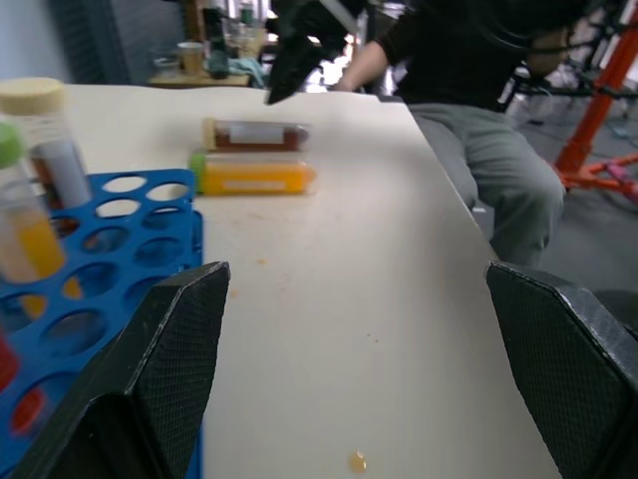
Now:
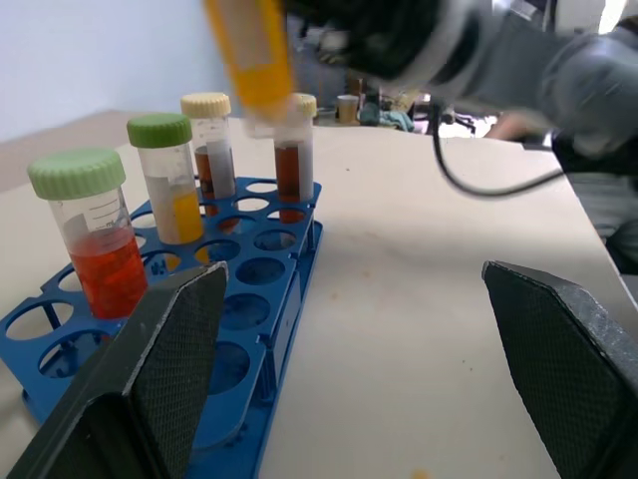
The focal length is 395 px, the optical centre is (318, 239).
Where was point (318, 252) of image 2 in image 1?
[204, 247]
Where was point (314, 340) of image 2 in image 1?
[224, 351]
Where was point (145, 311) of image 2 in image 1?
on the gripper
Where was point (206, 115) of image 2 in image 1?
[34, 111]
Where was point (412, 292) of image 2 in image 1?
[309, 275]
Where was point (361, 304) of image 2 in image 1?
[263, 298]
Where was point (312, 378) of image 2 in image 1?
[233, 394]
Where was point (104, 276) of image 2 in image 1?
out of view
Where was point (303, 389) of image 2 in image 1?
[226, 409]
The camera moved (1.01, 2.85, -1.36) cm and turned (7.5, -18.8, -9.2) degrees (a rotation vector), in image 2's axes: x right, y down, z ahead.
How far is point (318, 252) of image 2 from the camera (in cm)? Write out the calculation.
Same point in image 1: (204, 247)
Lens distortion: small
With the camera's turn undone = (204, 247) rotated by (-7.5, 18.8, 9.2) degrees = (332, 290)
Parallax in y = 290 − 252 = 38 px
Pixels from centre = 290 − 239 = 51 px
Depth = (focal length × move down − pixels from centre × move ahead) ÷ parallax = (395 × 2.85 − 51 × (-1.36)) ÷ 38 = (1125.75 − (-69.36)) ÷ 38 = 1195.11 ÷ 38 = 31.5 cm
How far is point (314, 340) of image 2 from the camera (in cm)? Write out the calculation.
Same point in image 1: (224, 351)
Lens distortion: small
With the camera's turn undone = (224, 351) rotated by (-7.5, 18.8, 9.2) degrees = (333, 398)
Parallax in y = 398 − 340 = 58 px
Pixels from centre = 398 − 239 = 159 px
Depth = (focal length × move down − pixels from centre × move ahead) ÷ parallax = (395 × 2.85 − 159 × (-1.36)) ÷ 58 = (1125.75 − (-216.24)) ÷ 58 = 1341.99 ÷ 58 = 23.1 cm
